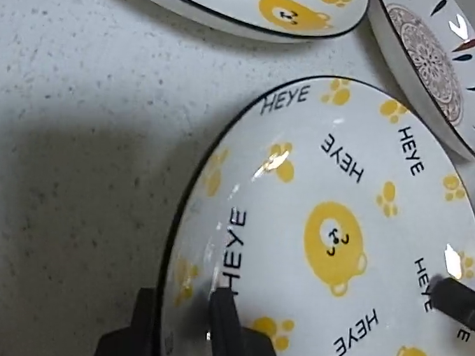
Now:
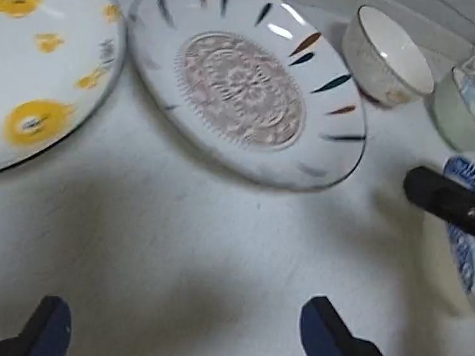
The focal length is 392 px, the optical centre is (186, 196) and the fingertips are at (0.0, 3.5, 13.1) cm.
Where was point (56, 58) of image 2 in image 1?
out of view
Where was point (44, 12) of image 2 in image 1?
out of view
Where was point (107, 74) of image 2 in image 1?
[355, 1]
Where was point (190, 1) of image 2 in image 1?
out of view
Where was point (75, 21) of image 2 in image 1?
out of view
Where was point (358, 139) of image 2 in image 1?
out of view
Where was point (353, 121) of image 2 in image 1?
out of view
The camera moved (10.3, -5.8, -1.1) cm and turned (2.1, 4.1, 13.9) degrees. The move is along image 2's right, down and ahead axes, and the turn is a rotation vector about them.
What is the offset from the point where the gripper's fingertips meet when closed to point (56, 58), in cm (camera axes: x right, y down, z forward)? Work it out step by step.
In image 1: out of view, so can't triangulate
Depth ~ 23.1 cm
Right of the camera ~ -8.4 cm
Down from the camera ~ -8.9 cm
From the fingertips = (right, down, depth) - fingertips = (-8.4, -8.9, 23.1) - (0.0, 3.5, 13.1) = (-8.4, -12.4, 10.0) cm
Between the fingers? no
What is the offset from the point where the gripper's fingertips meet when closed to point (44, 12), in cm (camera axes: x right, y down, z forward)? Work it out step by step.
In image 1: out of view, so can't triangulate
Depth ~ 23.8 cm
Right of the camera ~ -9.9 cm
Down from the camera ~ -12.8 cm
From the fingertips = (right, down, depth) - fingertips = (-9.9, -12.8, 23.8) - (0.0, 3.5, 13.1) = (-9.9, -16.3, 10.7) cm
Between the fingers? no
